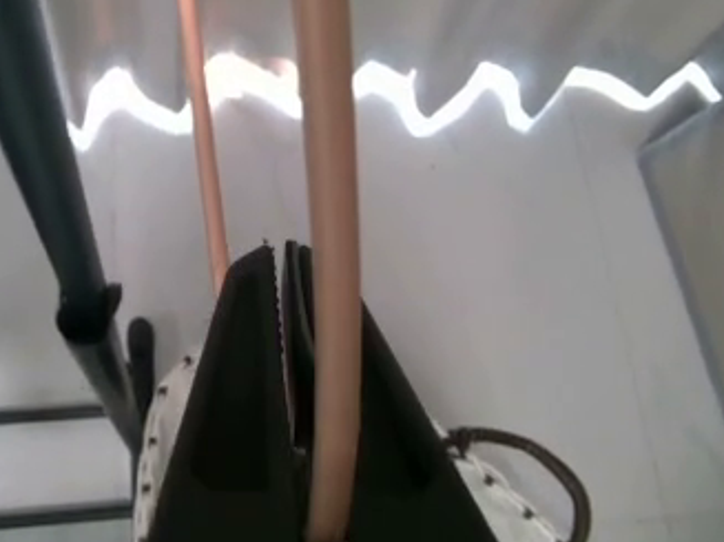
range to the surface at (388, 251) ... 1.2 m
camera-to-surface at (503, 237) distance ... 1.3 m
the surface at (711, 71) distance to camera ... 1.3 m
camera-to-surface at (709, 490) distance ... 1.2 m
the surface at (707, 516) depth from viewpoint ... 1.2 m
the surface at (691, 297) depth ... 1.3 m
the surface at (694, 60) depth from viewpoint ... 1.4 m
